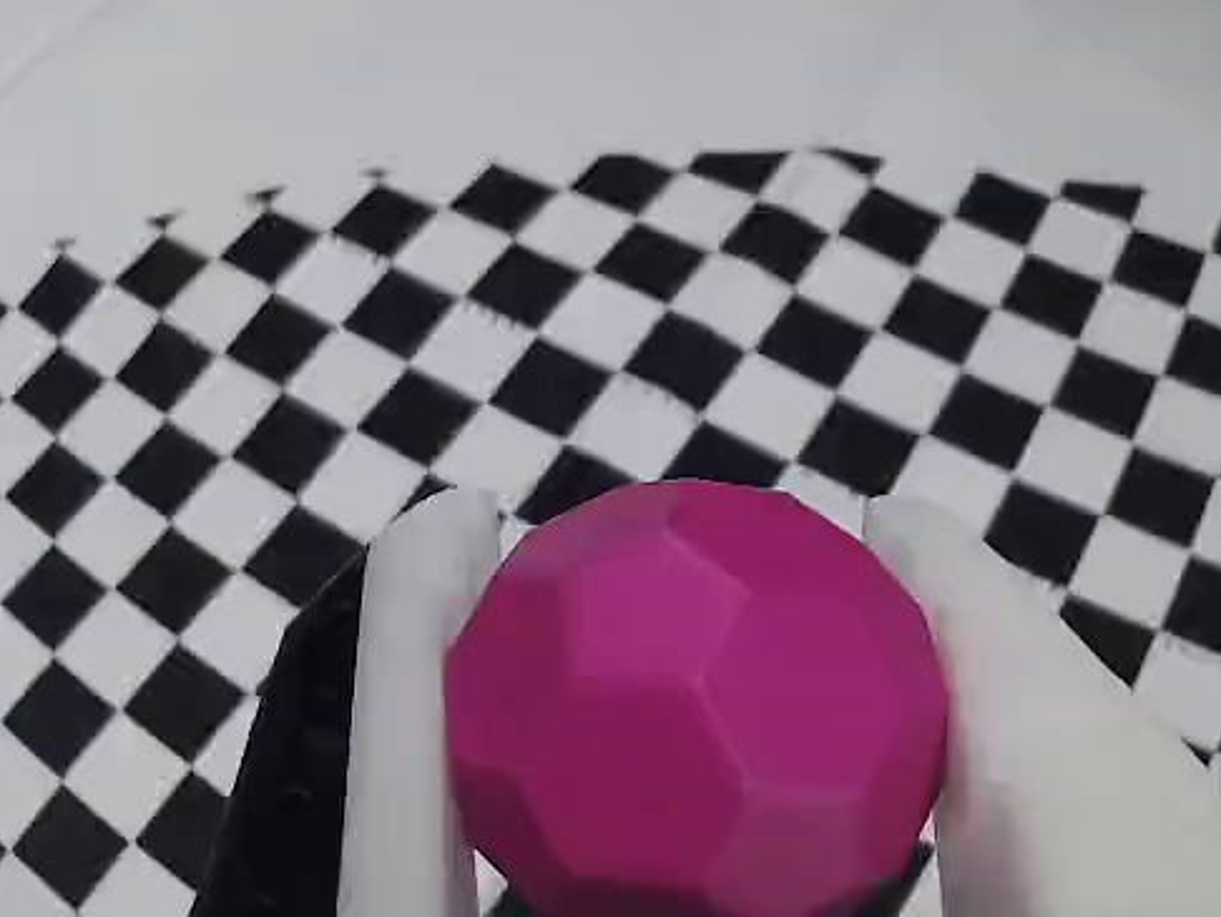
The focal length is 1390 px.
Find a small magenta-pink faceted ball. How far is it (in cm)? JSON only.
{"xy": [697, 684], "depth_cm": 7.6}
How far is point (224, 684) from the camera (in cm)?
23.5
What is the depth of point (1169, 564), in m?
0.258
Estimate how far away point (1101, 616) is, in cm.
25.0
